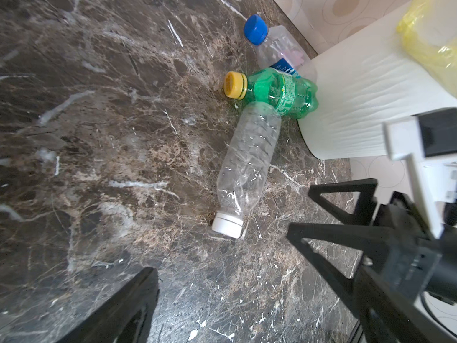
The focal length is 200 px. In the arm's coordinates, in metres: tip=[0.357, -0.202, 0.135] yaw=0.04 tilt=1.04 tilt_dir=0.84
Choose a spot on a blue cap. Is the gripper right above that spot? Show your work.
Blue cap: pixel (256, 30)
Where the gripper would land: (143, 248)
Error right in the image ≈ 0.103 m
Error up in the image ≈ 0.259 m
Image right, in the arm's axes = (cos(yaw), sin(yaw)) = (cos(0.04), sin(0.04)) = (0.999, 0.040)
Image up, in the arm's axes = (-sin(yaw), cos(yaw)) = (-0.040, 0.999)
Move = error right * image right + error up * image up = 0.103 * (0.999, 0.040) + 0.259 * (-0.040, 0.999) = (0.093, 0.263) m
New position = tip + move = (0.357, -0.202) + (0.093, 0.263) = (0.450, 0.061) m
Distance to move = sqrt(0.093^2 + 0.263^2) = 0.279 m
Lined up (within 0.02 m)? 0.279 >= 0.02, so no
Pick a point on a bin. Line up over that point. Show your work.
Bin: pixel (367, 98)
Where the gripper would land: (143, 248)
Error right in the image ≈ 0.267 m
Error up in the image ≈ 0.195 m
Image right, in the arm's axes = (cos(yaw), sin(yaw)) = (cos(0.04), sin(0.04)) = (0.999, 0.040)
Image up, in the arm's axes = (-sin(yaw), cos(yaw)) = (-0.040, 0.999)
Move = error right * image right + error up * image up = 0.267 * (0.999, 0.040) + 0.195 * (-0.040, 0.999) = (0.259, 0.205) m
New position = tip + move = (0.357, -0.202) + (0.259, 0.205) = (0.616, 0.003) m
Distance to move = sqrt(0.259^2 + 0.205^2) = 0.330 m
Lined up already (within 0.02 m)? 0.330 >= 0.02, so no
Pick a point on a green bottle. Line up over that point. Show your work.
Green bottle: pixel (280, 91)
Where the gripper would land: (143, 248)
Error right in the image ≈ 0.134 m
Error up in the image ≈ 0.179 m
Image right, in the arm's axes = (cos(yaw), sin(yaw)) = (cos(0.04), sin(0.04)) = (0.999, 0.040)
Image up, in the arm's axes = (-sin(yaw), cos(yaw)) = (-0.040, 0.999)
Move = error right * image right + error up * image up = 0.134 * (0.999, 0.040) + 0.179 * (-0.040, 0.999) = (0.127, 0.184) m
New position = tip + move = (0.357, -0.202) + (0.127, 0.184) = (0.484, -0.018) m
Distance to move = sqrt(0.127^2 + 0.184^2) = 0.224 m
Lined up already (within 0.02 m)? 0.224 >= 0.02, so no
